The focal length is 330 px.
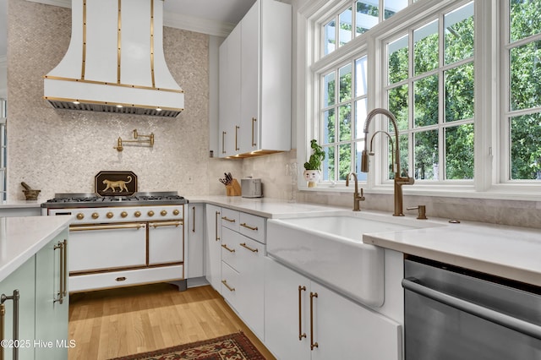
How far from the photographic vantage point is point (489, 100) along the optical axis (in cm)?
144

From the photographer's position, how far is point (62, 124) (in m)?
3.39

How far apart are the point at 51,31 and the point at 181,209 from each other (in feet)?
7.42

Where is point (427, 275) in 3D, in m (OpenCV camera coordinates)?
(0.43, 0.26, 0.90)

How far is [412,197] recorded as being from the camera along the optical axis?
179 cm

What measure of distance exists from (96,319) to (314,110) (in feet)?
8.04

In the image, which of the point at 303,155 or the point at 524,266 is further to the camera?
the point at 303,155

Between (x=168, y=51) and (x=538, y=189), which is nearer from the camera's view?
(x=538, y=189)

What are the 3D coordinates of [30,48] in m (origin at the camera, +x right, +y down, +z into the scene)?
(-2.40, -1.31, 3.27)

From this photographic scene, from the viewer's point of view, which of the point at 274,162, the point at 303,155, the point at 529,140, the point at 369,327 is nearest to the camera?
the point at 369,327

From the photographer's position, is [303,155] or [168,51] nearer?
[303,155]

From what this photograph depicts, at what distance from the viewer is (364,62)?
239cm

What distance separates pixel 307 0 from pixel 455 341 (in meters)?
2.73

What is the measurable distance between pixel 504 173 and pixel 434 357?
97 centimetres

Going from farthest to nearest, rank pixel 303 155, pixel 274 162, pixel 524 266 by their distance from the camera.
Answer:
1. pixel 274 162
2. pixel 303 155
3. pixel 524 266

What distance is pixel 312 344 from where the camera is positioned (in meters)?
1.42

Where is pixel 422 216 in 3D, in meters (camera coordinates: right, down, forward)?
(0.73, 0.18, 1.56)

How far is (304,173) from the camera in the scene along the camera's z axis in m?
2.70

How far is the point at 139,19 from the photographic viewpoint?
10.7ft

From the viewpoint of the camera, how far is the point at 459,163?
168 cm

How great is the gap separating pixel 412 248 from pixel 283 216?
3.29 feet

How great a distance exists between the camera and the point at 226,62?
12.2ft

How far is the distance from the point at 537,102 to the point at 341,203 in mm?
1283
